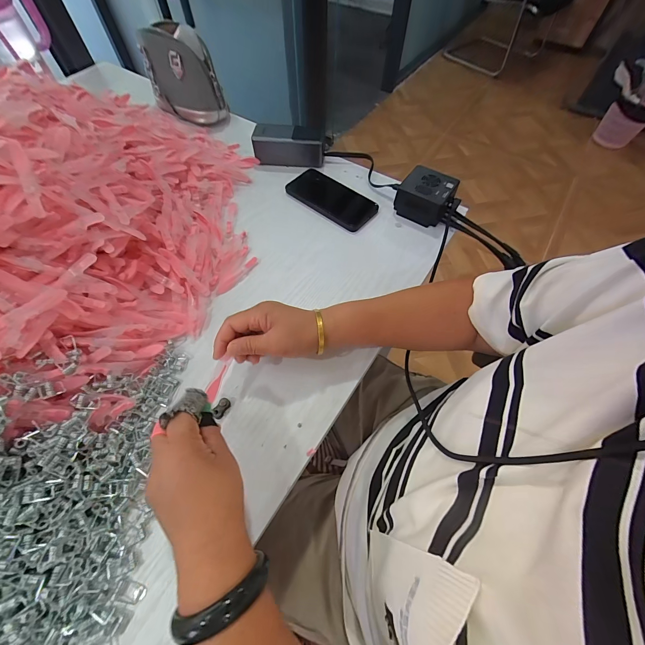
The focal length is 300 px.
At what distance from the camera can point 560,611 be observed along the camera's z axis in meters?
0.135

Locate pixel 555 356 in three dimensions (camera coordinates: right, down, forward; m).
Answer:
(0.173, 0.025, 0.222)

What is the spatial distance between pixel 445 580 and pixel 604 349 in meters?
0.179

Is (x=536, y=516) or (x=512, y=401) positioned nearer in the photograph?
(x=536, y=516)

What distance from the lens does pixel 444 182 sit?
48.1 centimetres

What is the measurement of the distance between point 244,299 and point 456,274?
50.93 inches

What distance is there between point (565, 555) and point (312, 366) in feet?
0.874

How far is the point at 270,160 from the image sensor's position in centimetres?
56.4

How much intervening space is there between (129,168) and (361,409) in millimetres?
517

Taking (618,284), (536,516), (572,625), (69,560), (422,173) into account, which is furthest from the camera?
(422,173)

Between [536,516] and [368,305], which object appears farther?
[368,305]

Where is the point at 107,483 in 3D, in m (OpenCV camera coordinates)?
(-0.211, 0.158, 0.295)

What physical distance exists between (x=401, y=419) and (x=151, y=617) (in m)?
0.323

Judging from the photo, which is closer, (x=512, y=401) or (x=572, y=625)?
(x=572, y=625)

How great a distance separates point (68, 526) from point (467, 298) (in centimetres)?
45.6

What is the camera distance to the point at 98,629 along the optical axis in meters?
0.254

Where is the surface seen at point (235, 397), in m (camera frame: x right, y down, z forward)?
(-0.103, 0.089, 0.356)

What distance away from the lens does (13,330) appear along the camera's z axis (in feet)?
0.931

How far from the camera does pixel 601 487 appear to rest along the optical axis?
0.523ft

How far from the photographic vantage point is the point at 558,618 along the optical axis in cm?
13.4

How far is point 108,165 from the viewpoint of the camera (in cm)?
41.8

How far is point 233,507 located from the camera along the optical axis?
0.756ft

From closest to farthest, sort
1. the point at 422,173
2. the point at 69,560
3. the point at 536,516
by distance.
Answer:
the point at 536,516, the point at 69,560, the point at 422,173
